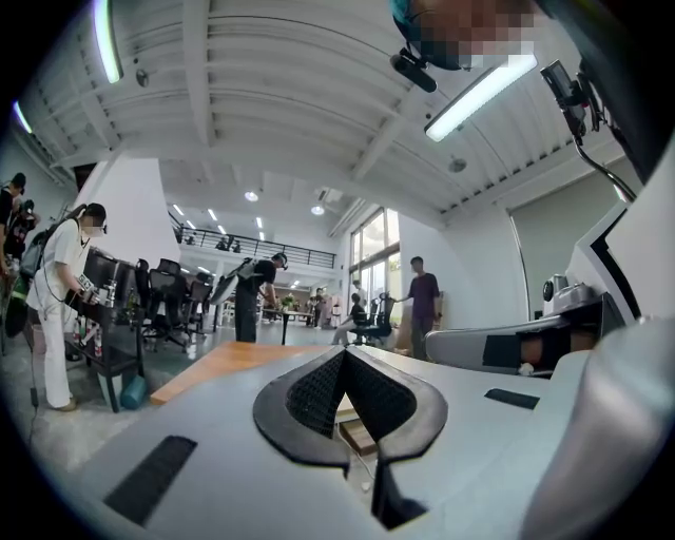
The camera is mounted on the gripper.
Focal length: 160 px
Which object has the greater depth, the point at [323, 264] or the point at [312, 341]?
The point at [323, 264] is the more distant one.
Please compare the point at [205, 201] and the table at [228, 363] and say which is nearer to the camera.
The table at [228, 363] is in front.
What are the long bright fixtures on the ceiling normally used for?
They are used to light up the room.
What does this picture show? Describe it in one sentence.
A fisheye view past a grey and black gripper shows a large white indoor space with several people standing and working, desks, black office chairs and tall windows.
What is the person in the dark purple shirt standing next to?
A black office chair
